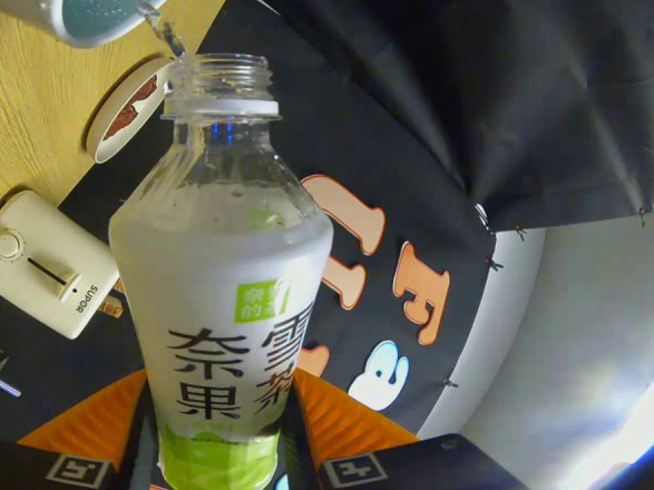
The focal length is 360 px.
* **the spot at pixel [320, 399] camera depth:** 12 cm.
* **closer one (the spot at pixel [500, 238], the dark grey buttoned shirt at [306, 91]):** Can't see any dark grey buttoned shirt.
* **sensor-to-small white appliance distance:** 28 cm.
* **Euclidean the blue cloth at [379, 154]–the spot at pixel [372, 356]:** Not in this picture.
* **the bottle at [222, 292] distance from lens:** 7 cm.
